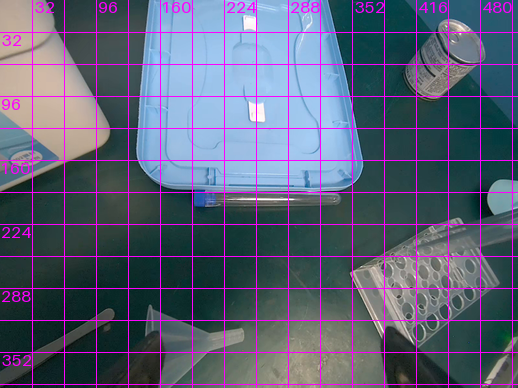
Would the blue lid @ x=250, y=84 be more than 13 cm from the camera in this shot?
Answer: yes
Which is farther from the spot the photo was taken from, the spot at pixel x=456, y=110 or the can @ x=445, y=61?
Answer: the spot at pixel x=456, y=110
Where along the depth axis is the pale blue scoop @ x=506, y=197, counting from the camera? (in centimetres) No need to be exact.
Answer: 29 cm
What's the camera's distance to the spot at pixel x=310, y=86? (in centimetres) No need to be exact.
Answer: 30 cm
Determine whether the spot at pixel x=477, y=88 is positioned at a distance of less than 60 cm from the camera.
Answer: yes
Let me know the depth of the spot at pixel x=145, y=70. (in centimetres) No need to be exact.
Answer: 25 cm
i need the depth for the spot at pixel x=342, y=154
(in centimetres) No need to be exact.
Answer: 27 cm
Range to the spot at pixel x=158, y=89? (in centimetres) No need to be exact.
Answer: 26 cm
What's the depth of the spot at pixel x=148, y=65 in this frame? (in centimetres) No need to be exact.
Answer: 26 cm
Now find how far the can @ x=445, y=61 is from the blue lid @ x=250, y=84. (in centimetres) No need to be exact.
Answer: 26 cm
